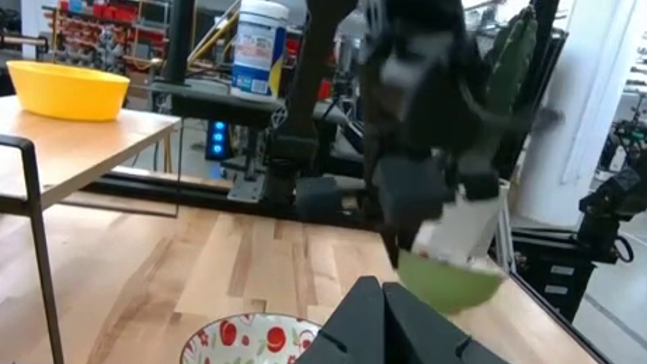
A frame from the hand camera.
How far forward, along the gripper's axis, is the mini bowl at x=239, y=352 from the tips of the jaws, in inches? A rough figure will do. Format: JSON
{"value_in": 7}
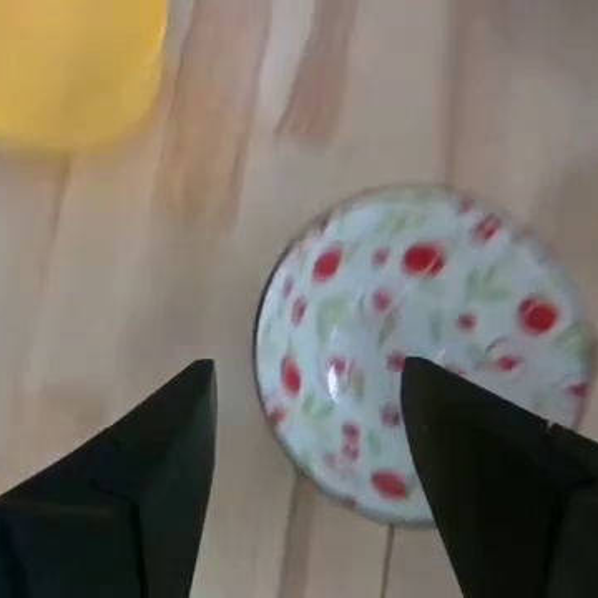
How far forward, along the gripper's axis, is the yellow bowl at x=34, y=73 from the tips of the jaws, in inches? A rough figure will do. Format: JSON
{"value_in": 7}
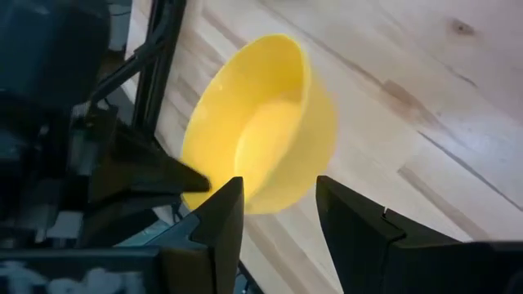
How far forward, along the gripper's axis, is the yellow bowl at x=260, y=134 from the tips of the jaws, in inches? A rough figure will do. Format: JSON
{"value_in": 3}
